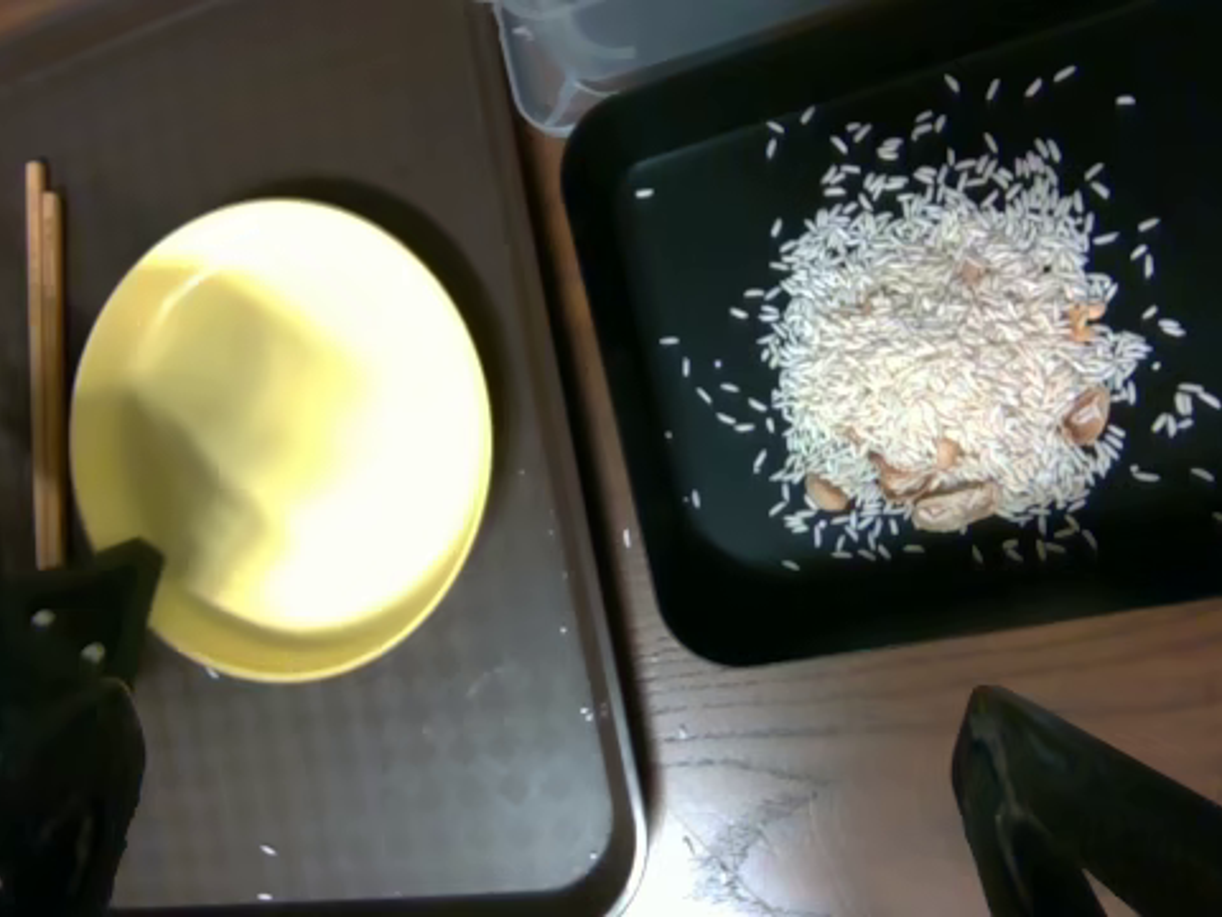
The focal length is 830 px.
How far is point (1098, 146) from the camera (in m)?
0.258
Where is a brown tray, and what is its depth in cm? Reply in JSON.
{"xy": [423, 778], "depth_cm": 33.1}
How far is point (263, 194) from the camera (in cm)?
34.2
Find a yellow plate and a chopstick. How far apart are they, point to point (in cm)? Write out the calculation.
Yellow plate: pixel (281, 424), depth ≈ 34.3 cm
Chopstick: pixel (44, 205), depth ≈ 36.7 cm
Difference in the image plane ≈ 15.1 cm
Depth difference = 36.7 − 34.3 = 2.4 cm
Total distance = √(difference in the image plane² + depth difference²) = √(15.1² + 2.4²) = 15.3 cm
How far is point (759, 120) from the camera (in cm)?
28.6
